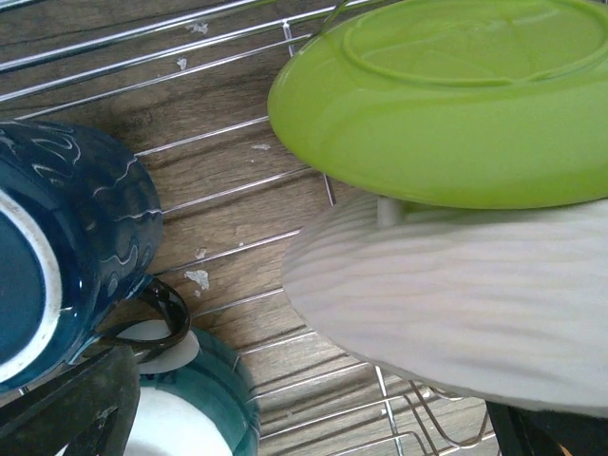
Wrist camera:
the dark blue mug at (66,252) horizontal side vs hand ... left
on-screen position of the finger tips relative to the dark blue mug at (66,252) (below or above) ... below
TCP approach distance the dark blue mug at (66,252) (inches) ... 1.1
